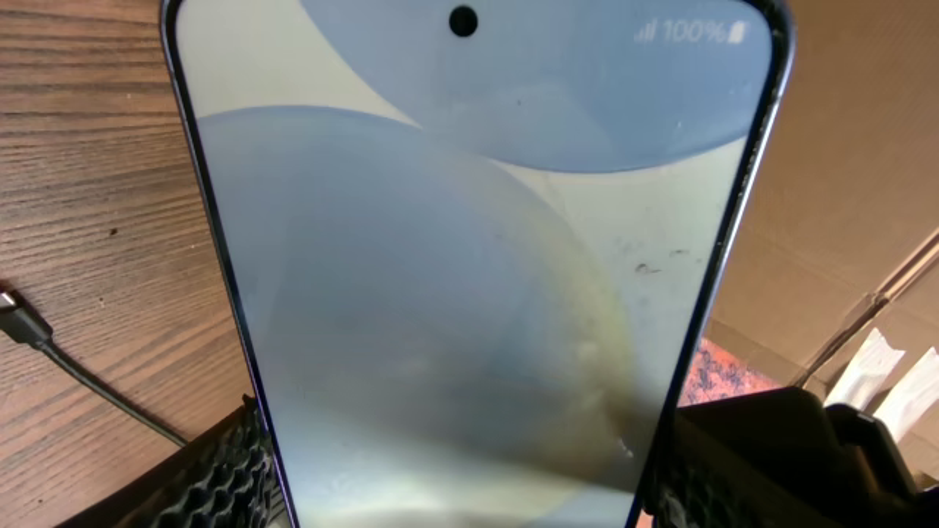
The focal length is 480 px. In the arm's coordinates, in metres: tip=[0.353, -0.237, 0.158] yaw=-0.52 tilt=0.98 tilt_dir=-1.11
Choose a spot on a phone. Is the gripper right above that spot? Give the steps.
Phone: pixel (477, 159)
Where the gripper would land: (465, 433)
Offset right in the image ≈ 0.018 m
Offset up in the image ≈ 0.053 m
Image right, in the arm's axes = (cos(yaw), sin(yaw)) = (cos(-0.52), sin(-0.52)) = (0.868, -0.497)
Image up, in the arm's axes = (-sin(yaw), cos(yaw)) = (0.497, 0.868)
Move = offset right × image right + offset up × image up = 0.018 × (0.868, -0.497) + 0.053 × (0.497, 0.868) = (0.042, 0.037) m
Target = tip + move = (0.353, -0.237) + (0.042, 0.037) = (0.395, -0.200) m
Length of the move = √(0.042² + 0.037²) = 0.056 m
Lined up (within 0.02 m)? 0.056 ≥ 0.02, so no
